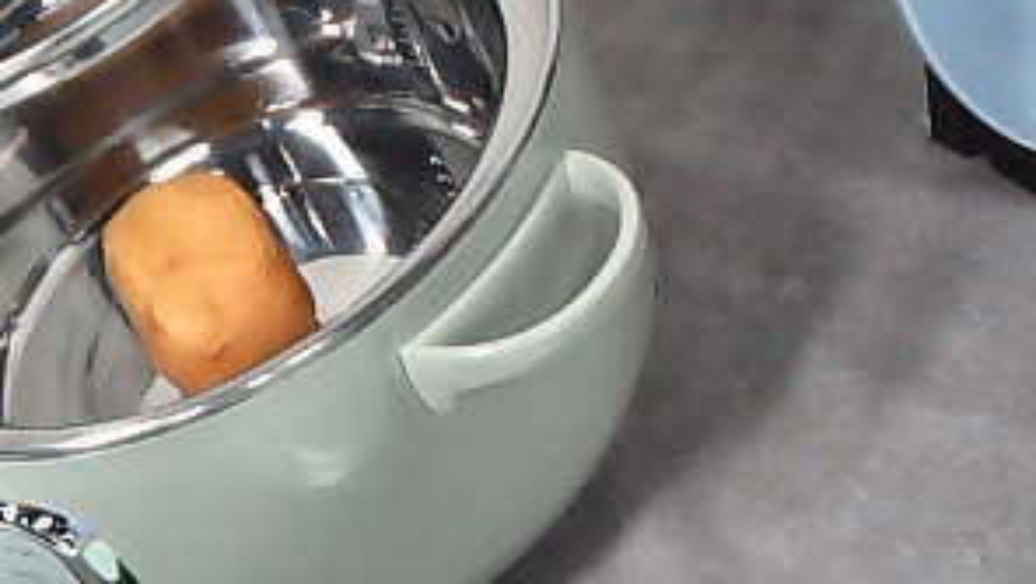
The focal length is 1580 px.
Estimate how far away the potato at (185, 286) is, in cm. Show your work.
Actual size ~ 5.0 cm
Edge pixels: (129, 318), (275, 235)
Size in the image = sqrt((275 - 129)**2 + (318 - 235)**2) = 168 px
Distance from the camera = focal length * actual size / size in the image = 1580 * 5.0 / 168 = 47.0 cm
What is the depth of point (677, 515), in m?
0.47
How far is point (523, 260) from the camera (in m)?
0.39
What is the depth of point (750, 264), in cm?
51.4
